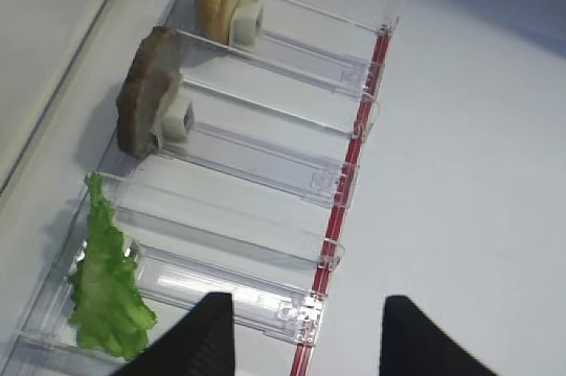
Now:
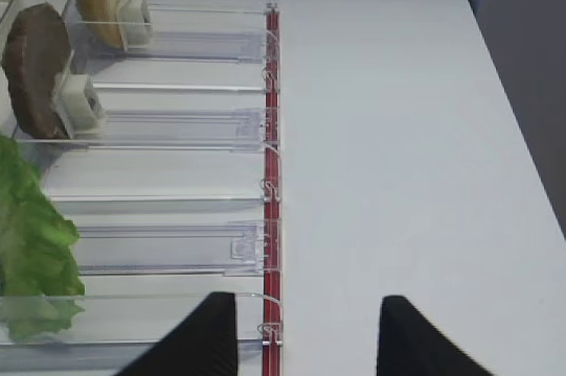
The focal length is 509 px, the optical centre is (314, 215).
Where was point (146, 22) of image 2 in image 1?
[257, 25]
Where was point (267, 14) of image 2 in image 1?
[379, 35]
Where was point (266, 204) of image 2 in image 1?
[318, 269]
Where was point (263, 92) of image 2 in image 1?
[348, 136]
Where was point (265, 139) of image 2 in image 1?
[336, 196]
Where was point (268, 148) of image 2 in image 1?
[336, 206]
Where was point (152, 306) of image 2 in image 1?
hidden
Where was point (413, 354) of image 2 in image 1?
on the gripper
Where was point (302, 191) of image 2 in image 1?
[354, 264]
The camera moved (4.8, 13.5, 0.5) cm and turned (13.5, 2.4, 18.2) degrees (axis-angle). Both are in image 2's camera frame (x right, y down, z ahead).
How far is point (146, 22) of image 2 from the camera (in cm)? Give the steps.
Same point in image 1: (257, 25)
Lens distortion: small
Corrected for the turn = (257, 25) rotated by (-13.5, -2.4, -18.2) degrees = (203, 179)
Disparity in y = 179 - 22 = 157 px
Pixels from centre = 179 - 215 = -36 px
Depth = (focal length * move down - pixels from centre * move ahead) / disparity = (509 * 13.5 - (-36) * 0.5) / 157 = (6871.5 - (-18)) / 157 = 6889.5 / 157 = 43.9 cm
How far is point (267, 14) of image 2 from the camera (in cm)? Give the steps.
Same point in image 1: (379, 35)
Lens distortion: small
Corrected for the turn = (379, 35) rotated by (-13.5, -2.4, -18.2) degrees = (317, 153)
Disparity in y = 153 - 14 = 139 px
Pixels from centre = 153 - 215 = -62 px
Depth = (focal length * move down - pixels from centre * move ahead) / disparity = (509 * 13.5 - (-62) * 0.5) / 139 = (6871.5 - (-31)) / 139 = 6902.5 / 139 = 49.7 cm
